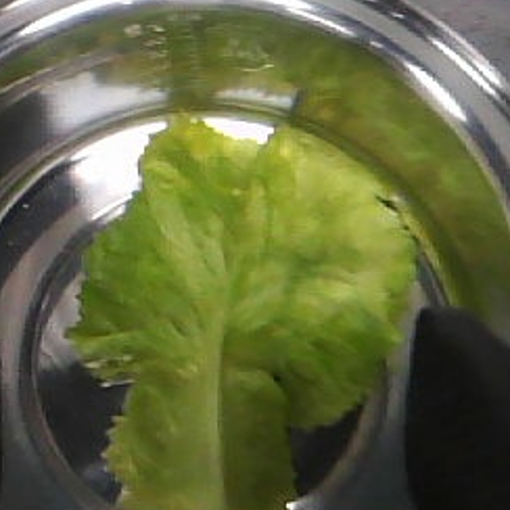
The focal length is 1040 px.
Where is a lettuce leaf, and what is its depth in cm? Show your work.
Pixel: (245, 291)
Edge pixels: (84, 285), (334, 419)
Span in pixels = √((334 − 84)² + (419 − 285)²) = 284 px
Actual span ≈ 10.0 cm
Distance from the camera = focal length × actual span / span in pixels = 1040 × 10.0 / 284 = 36.6 cm
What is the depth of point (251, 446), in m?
0.337
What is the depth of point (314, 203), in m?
0.369
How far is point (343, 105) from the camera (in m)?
0.371
